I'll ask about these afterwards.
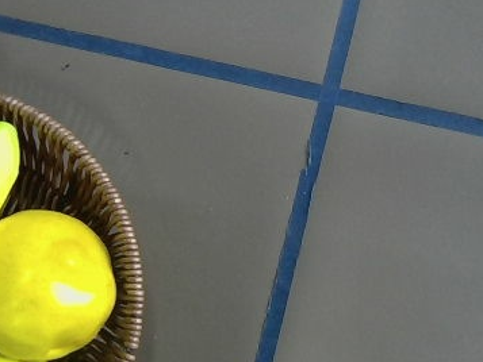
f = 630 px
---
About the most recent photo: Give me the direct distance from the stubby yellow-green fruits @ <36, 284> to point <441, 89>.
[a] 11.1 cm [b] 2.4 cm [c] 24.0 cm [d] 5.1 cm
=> c
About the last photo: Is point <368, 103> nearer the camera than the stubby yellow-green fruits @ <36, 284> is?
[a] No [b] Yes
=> a
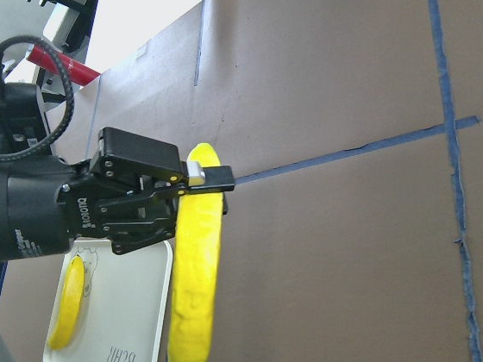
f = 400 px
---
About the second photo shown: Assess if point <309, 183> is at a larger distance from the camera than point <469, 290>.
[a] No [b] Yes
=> b
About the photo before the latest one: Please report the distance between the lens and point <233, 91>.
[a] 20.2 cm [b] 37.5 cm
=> b
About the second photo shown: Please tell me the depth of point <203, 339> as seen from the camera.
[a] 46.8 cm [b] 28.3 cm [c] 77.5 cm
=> b
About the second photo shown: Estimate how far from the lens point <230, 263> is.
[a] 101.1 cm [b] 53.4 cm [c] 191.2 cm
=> b
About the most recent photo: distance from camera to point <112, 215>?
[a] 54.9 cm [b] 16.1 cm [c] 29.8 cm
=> c
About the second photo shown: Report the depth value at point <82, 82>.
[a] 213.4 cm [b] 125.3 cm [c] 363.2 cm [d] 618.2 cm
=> b
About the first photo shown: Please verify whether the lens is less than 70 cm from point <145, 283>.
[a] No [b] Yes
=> b
